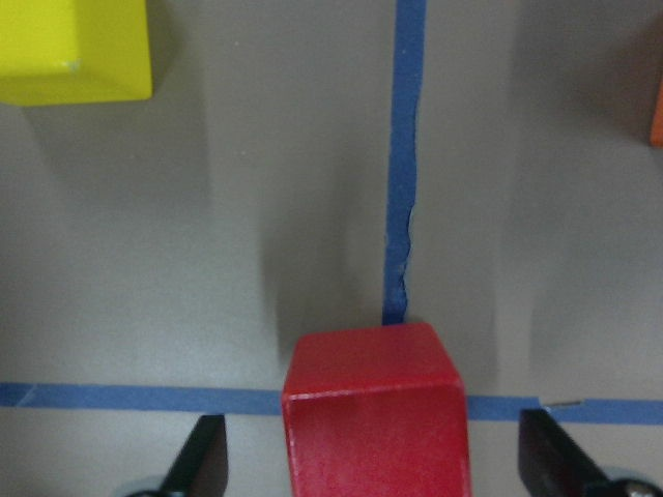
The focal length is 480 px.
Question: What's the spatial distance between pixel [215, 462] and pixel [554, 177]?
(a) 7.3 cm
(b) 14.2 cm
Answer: (b) 14.2 cm

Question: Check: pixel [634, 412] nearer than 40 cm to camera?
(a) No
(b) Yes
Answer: (b) Yes

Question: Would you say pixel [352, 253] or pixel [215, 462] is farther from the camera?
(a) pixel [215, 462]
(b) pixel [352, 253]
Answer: (b) pixel [352, 253]

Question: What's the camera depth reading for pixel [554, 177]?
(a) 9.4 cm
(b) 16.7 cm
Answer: (b) 16.7 cm

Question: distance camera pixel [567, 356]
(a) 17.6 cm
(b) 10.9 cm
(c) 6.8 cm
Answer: (a) 17.6 cm

